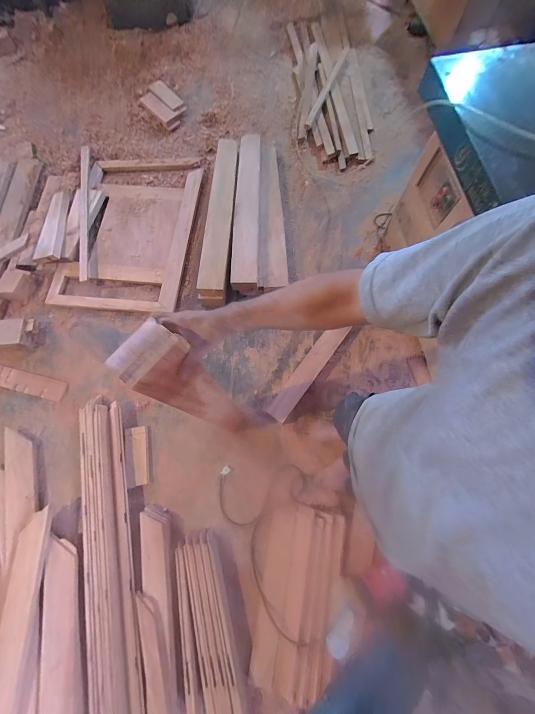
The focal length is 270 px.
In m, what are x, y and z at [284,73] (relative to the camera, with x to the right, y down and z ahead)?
(0.111, -1.896, 1.836)

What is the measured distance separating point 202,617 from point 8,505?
0.982m

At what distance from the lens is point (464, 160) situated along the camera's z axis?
0.860 meters

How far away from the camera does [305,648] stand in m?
1.104

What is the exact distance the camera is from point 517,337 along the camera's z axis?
199 millimetres

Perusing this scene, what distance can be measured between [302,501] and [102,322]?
1385mm

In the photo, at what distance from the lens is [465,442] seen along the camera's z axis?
0.839 feet

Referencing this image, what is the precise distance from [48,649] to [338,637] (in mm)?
1137

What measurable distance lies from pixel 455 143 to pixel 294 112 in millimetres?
1424

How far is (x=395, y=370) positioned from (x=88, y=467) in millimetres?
1551

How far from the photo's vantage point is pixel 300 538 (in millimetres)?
1269

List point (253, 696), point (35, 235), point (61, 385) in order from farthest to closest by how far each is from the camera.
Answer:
point (35, 235)
point (61, 385)
point (253, 696)

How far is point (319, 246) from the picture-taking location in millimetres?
1639

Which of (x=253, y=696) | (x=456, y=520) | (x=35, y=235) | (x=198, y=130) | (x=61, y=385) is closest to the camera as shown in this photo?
(x=456, y=520)

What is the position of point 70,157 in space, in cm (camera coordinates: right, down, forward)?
(-125.0, -126.5, 174.2)

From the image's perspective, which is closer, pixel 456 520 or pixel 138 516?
pixel 456 520

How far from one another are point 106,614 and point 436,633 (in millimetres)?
1364

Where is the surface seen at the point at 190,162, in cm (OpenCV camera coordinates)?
(-47.7, -121.1, 171.0)

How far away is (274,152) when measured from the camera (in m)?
1.668

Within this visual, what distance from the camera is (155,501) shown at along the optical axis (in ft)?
4.177

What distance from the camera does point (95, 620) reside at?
1119 mm

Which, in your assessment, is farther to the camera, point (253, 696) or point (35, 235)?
point (35, 235)

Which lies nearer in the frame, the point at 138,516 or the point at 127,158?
the point at 138,516
